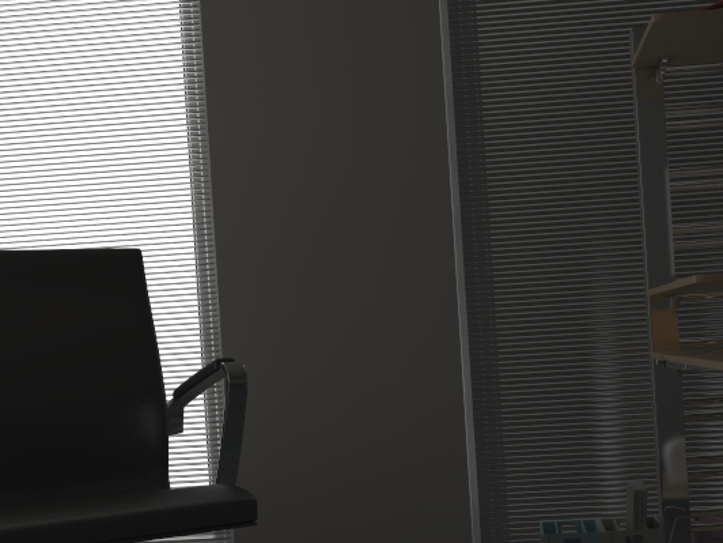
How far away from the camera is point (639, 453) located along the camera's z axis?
3946 millimetres

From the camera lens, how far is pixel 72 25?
439 cm

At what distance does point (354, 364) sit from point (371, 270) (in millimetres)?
318

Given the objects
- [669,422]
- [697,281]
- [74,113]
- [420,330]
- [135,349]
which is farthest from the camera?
[74,113]

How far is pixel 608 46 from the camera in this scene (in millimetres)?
4030

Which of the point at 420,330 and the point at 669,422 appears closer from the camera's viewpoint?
the point at 669,422

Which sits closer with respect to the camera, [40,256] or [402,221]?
[40,256]

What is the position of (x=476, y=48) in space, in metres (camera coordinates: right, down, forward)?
(0.39, -0.75, 4.09)

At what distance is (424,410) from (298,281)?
0.60 m

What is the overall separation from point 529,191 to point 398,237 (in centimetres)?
47

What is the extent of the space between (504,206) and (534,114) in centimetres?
32

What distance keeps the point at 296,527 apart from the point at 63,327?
165 cm

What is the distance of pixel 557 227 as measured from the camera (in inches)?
158

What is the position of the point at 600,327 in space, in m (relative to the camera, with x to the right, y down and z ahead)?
(0.80, 0.19, 3.99)

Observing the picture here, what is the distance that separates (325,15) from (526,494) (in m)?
1.73

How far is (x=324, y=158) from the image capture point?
13.3 ft

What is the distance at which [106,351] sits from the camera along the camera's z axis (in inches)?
103

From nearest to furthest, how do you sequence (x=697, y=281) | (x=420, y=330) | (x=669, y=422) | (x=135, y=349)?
1. (x=697, y=281)
2. (x=135, y=349)
3. (x=669, y=422)
4. (x=420, y=330)

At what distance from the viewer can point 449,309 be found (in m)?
3.98

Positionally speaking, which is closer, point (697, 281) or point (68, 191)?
point (697, 281)

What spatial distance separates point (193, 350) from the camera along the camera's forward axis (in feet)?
14.0

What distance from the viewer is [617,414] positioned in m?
3.96

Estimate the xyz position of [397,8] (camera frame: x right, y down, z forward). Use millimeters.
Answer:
(122, -868, 4054)
